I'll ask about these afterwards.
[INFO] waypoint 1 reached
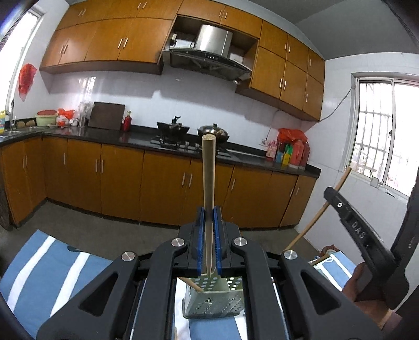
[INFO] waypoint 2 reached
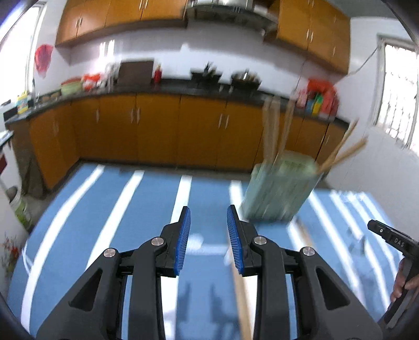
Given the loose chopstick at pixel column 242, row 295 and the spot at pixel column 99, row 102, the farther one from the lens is the spot at pixel column 99, row 102.
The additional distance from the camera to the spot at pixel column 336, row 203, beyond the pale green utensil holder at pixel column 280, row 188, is 0.15 meters.
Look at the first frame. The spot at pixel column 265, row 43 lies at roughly 1.28 meters from the camera.
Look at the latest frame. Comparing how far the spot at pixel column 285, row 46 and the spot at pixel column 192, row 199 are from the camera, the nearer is the spot at pixel column 192, row 199.
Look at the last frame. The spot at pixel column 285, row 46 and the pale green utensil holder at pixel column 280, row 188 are 1.86 meters apart.
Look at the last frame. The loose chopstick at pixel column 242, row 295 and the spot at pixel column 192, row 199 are 0.24 meters apart.
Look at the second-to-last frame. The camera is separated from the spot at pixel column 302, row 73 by 1.47 meters.
